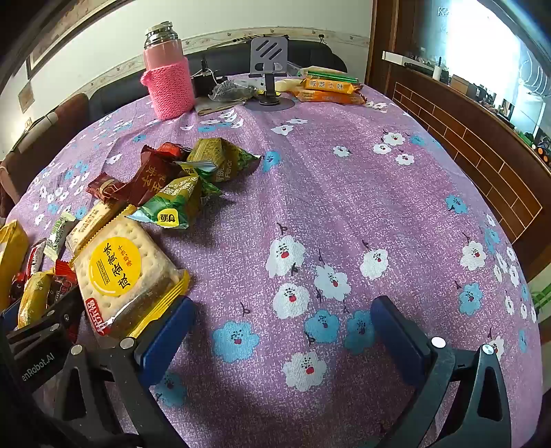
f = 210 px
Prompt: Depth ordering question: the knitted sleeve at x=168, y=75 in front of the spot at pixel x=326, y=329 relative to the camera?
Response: No.

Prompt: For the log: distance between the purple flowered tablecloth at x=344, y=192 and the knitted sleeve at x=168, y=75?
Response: About 12.7in.

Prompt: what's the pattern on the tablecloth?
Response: It has white and blue flowers scattered over a purple background.

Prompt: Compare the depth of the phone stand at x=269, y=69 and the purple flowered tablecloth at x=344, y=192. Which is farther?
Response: The phone stand.

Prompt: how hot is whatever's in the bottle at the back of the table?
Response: Can't tell the temperature of the bottle's contents from a photo.

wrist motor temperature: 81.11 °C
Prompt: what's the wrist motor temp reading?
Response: 81.11 °C

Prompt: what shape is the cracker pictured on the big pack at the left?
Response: round

